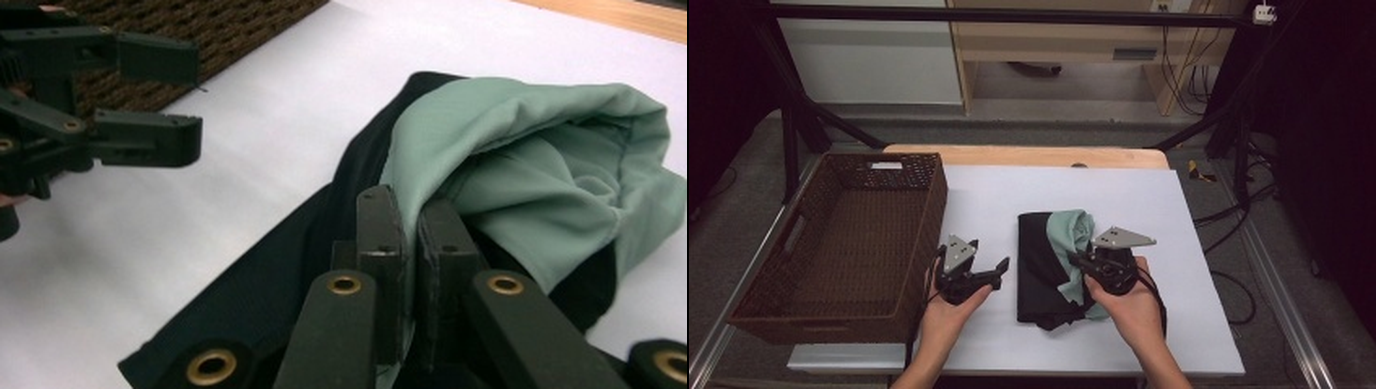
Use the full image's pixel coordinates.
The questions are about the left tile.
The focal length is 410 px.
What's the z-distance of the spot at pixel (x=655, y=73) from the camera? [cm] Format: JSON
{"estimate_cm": 28.9}
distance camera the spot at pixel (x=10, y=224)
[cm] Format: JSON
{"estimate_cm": 24.6}
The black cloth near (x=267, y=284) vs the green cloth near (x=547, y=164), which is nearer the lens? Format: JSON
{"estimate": "green cloth"}
